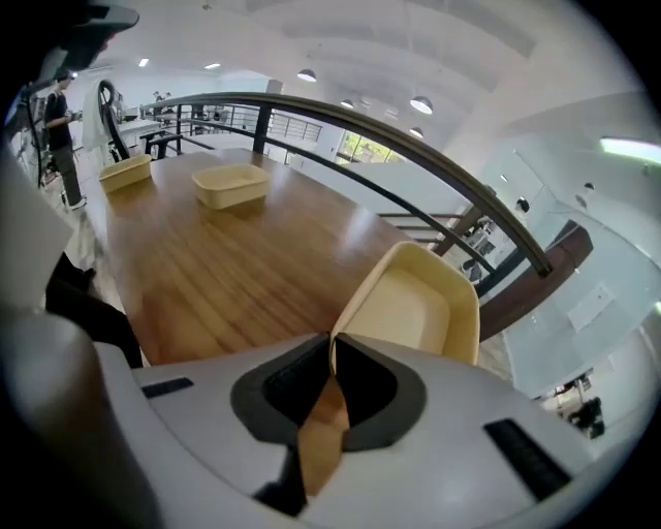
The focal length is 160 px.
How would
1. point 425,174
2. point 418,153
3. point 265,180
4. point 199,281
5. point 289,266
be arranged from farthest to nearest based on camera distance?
1. point 425,174
2. point 418,153
3. point 265,180
4. point 289,266
5. point 199,281

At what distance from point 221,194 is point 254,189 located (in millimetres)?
85

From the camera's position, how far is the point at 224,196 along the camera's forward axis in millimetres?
280

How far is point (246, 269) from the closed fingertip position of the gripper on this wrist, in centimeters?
17.1

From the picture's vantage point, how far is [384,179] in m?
2.00

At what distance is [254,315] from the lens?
0.591ft

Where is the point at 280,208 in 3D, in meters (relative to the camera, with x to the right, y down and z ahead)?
(-0.128, -0.128, 0.362)

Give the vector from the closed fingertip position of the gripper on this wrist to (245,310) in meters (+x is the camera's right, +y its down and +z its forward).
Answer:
(-0.105, 0.012, 0.074)

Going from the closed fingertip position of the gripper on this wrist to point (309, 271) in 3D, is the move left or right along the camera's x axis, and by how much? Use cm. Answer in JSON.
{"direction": "left", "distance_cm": 3.2}

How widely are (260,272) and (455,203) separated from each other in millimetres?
2455

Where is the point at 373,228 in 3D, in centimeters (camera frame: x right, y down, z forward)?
(12.1, -9.4, 45.2)

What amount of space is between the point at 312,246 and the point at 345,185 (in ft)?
7.03

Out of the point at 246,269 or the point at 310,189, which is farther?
the point at 310,189

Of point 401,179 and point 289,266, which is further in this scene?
point 401,179

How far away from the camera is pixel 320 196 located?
1.606 feet

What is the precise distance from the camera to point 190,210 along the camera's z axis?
0.831 feet

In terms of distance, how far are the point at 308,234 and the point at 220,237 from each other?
17.1 centimetres

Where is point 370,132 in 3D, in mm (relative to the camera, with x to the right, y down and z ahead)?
(144, -487, 491)

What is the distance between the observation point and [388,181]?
1987mm

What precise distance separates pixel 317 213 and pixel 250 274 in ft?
0.83

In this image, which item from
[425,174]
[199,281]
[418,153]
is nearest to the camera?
[199,281]

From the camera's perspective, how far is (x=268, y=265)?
0.24 metres

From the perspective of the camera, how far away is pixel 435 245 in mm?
2081

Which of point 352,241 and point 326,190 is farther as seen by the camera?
point 326,190

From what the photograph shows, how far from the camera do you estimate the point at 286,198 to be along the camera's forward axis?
1.336 ft

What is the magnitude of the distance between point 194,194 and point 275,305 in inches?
13.75
